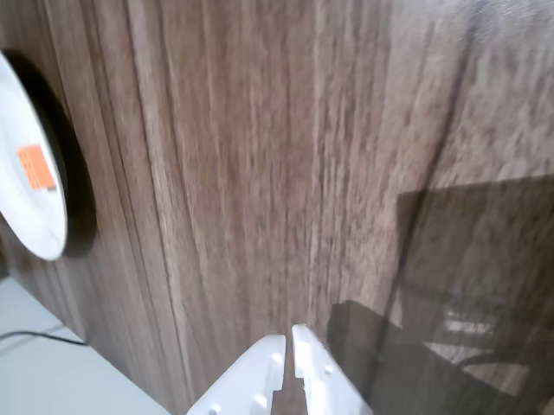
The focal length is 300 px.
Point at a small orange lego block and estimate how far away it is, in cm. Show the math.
Location: (31, 157)
Edges: (27, 146), (44, 187)
Size in the image = √((44 - 27)² + (187 - 146)²) = 44 px
True size ≈ 3.6 cm
Depth = focal length × true size / size in the image = 300 × 3.6 / 44 = 24.5 cm
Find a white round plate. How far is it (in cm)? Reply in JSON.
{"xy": [35, 212], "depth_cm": 30.8}
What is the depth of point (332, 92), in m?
0.11
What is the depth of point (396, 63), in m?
0.09
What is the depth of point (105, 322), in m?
0.32
